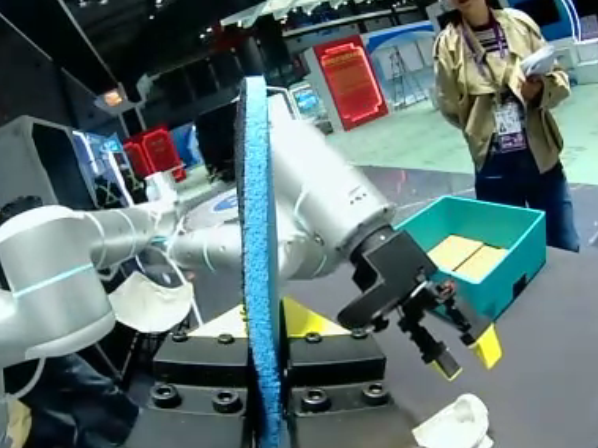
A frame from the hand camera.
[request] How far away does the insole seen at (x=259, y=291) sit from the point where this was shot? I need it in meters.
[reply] Approximately 0.088 m.
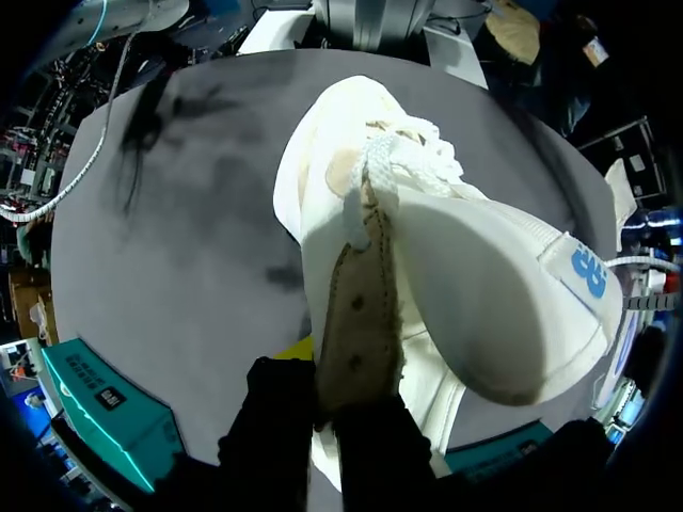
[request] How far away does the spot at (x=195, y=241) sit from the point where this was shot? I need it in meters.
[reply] Approximately 0.242 m.
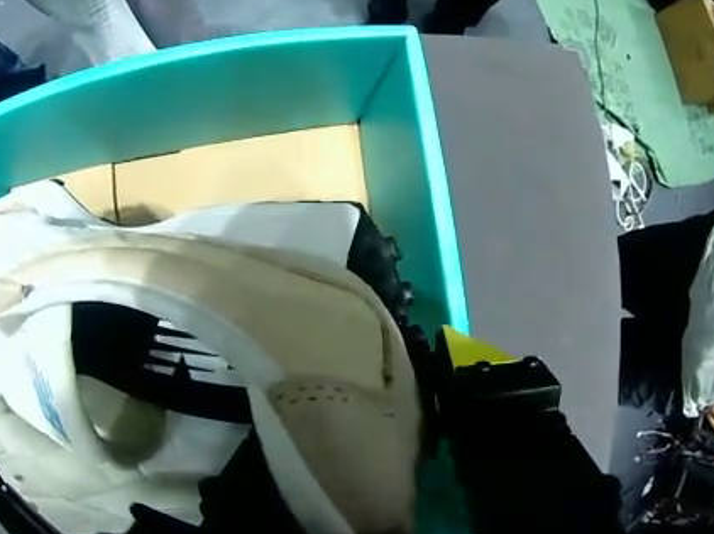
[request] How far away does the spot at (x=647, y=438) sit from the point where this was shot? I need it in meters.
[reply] Approximately 1.447 m.
